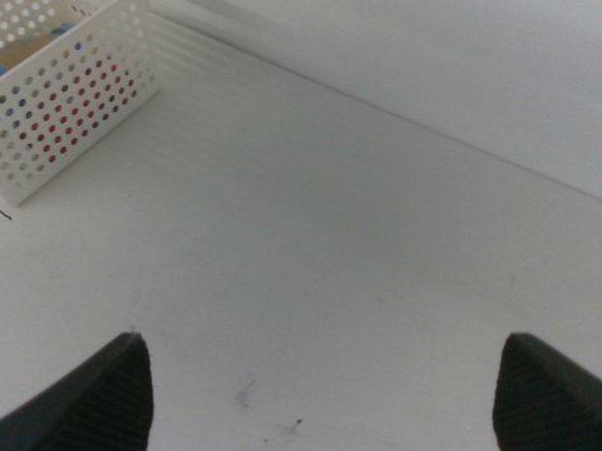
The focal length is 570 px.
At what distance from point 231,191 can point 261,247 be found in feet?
0.266

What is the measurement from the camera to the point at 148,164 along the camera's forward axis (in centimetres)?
62.5

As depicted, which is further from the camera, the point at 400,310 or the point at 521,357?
the point at 400,310

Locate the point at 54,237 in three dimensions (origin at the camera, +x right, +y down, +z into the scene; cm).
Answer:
(-24.8, 1.2, 56.5)

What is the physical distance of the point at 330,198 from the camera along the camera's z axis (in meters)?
0.597

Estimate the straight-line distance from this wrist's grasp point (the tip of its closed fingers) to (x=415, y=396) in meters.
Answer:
0.377

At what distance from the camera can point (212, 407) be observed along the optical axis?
46.2 centimetres

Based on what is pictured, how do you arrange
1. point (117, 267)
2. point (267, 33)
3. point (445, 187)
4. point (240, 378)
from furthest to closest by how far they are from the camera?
1. point (267, 33)
2. point (445, 187)
3. point (117, 267)
4. point (240, 378)

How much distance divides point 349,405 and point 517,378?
0.374 meters

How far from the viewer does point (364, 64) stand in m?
0.648

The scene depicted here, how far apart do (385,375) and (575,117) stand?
301 mm

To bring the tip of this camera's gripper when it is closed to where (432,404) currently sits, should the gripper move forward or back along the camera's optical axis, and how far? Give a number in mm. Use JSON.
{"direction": "forward", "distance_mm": 346}

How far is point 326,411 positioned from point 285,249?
0.164 meters

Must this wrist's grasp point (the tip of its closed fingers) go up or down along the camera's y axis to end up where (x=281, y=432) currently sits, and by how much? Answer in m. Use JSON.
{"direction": "down", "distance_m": 0.132}

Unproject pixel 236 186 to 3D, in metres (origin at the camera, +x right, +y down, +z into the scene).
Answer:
(-0.070, -0.043, 0.608)

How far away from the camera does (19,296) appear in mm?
525

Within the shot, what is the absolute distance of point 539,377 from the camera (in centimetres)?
10.0

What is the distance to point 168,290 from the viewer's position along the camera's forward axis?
52.9cm

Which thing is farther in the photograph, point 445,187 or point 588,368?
point 445,187

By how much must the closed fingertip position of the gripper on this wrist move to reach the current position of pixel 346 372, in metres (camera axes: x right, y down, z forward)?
(0.035, 0.092, 0.362)

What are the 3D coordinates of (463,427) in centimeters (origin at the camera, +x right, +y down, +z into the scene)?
(12.8, 16.0, 45.3)

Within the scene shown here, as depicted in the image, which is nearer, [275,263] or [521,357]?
[521,357]

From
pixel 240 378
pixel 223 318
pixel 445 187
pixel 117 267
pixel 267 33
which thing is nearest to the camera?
pixel 240 378

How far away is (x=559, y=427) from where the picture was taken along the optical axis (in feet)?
0.309

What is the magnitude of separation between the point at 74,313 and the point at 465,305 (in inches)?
14.04

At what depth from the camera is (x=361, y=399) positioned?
0.467 metres

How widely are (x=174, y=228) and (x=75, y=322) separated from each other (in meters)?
0.130
